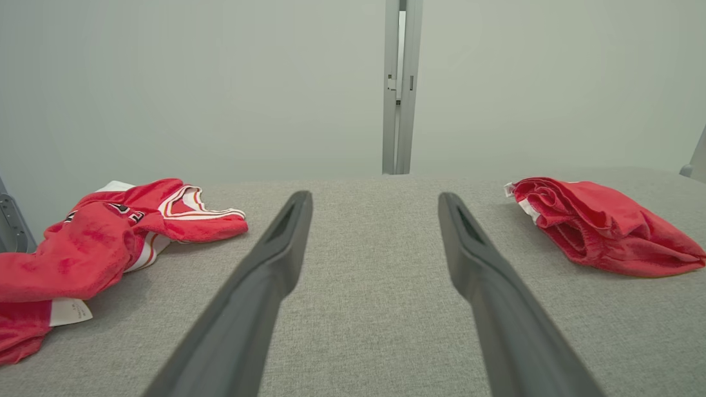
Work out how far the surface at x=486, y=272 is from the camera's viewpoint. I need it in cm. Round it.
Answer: It's about 8 centimeters away.
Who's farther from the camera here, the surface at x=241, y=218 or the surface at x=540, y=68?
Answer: The surface at x=540, y=68 is deeper.
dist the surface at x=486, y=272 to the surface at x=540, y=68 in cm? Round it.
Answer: Roughly 88 centimeters.
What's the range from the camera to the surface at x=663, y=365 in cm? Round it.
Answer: That's 22 centimeters.
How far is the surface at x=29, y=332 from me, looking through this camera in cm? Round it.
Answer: About 24 centimeters.
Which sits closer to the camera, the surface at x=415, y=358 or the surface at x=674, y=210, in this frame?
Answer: the surface at x=415, y=358
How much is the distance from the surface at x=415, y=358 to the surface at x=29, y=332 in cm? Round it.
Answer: My estimate is 30 centimeters.
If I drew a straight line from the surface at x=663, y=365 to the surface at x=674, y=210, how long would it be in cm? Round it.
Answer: My estimate is 31 centimeters.
